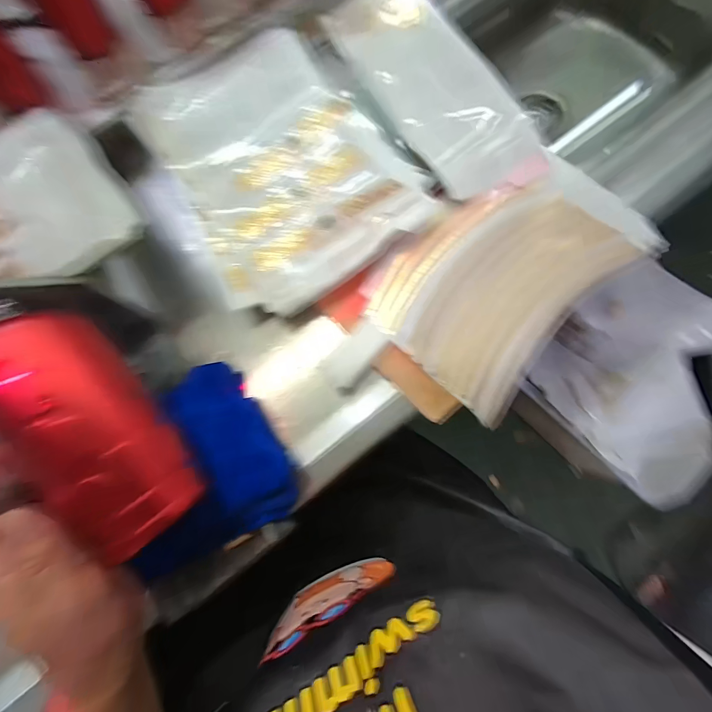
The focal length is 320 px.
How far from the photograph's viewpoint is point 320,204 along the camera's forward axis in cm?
34.7

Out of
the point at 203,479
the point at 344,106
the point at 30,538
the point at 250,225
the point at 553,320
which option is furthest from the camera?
the point at 344,106

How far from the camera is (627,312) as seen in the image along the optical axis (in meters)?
0.720

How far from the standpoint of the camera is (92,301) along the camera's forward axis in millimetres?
276

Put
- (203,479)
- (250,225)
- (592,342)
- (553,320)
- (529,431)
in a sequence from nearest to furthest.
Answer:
(203,479) → (553,320) → (250,225) → (592,342) → (529,431)

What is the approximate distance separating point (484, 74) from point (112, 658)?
597mm

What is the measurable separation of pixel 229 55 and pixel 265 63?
4.5cm

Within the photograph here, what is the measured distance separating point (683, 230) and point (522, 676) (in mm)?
1095

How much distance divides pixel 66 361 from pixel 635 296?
3.106ft

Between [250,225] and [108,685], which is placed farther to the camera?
[250,225]

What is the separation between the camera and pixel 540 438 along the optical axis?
3.071ft

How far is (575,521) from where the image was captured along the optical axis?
0.863 m

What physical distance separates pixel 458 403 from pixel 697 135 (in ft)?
1.307

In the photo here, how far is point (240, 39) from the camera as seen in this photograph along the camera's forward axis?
15.65 inches

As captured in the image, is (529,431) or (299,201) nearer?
(299,201)

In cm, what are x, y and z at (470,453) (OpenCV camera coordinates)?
(33.9, 28.9, 96.1)

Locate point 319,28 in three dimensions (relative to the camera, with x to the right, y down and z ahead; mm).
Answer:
(-46, -409, 404)

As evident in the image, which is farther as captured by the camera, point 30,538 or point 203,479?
point 203,479

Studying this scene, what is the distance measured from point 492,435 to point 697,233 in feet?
2.301

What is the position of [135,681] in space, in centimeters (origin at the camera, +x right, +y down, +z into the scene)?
(-14.2, 21.0, 20.9)

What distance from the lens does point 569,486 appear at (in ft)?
2.931

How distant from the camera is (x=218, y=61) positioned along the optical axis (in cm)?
39.2

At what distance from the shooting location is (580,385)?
2.246 ft
